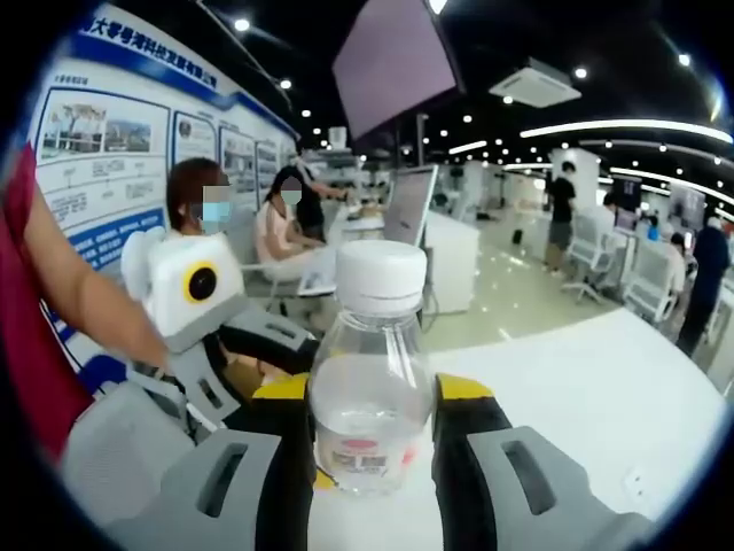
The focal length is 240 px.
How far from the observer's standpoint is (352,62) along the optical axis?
1.786ft

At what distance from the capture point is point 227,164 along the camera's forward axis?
2129mm

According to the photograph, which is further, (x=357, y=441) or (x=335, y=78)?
(x=335, y=78)

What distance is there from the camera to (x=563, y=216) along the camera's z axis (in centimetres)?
240.1

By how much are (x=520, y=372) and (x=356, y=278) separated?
0.494 metres

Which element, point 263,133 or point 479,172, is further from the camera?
point 479,172

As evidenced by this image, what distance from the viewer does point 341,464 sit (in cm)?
8.8

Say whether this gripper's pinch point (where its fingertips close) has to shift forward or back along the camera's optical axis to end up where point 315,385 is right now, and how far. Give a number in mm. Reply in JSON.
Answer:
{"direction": "back", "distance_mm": 40}

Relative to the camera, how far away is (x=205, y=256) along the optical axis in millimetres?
123

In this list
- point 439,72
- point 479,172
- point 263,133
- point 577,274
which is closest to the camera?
point 439,72

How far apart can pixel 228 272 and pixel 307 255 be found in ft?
4.824

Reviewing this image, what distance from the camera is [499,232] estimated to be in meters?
4.553

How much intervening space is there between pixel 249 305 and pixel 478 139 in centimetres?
531.3

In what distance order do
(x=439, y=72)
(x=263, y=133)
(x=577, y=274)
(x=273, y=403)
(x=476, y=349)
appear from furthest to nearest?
(x=263, y=133), (x=577, y=274), (x=476, y=349), (x=439, y=72), (x=273, y=403)

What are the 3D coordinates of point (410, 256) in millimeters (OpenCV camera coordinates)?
(13, -5, 81)

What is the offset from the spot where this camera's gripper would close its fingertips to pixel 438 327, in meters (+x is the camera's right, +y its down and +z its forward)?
(0.550, 0.423, 1.827)

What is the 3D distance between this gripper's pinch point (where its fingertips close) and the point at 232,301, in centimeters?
12.0

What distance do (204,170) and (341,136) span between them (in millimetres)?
4257

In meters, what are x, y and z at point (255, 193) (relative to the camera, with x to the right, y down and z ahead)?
(-1.583, -1.049, 2.925)

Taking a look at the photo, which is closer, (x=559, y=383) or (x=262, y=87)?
(x=559, y=383)

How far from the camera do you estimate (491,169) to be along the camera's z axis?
4362 millimetres

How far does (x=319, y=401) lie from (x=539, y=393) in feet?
1.521

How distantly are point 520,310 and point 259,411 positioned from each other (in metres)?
2.572

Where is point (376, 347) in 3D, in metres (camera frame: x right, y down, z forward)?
(0.002, 0.027, 0.083)

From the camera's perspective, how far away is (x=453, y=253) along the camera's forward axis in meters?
1.857

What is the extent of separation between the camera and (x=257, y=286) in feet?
4.922

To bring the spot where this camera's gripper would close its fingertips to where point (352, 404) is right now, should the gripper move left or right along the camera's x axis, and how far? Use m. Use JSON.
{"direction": "left", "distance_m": 0.018}
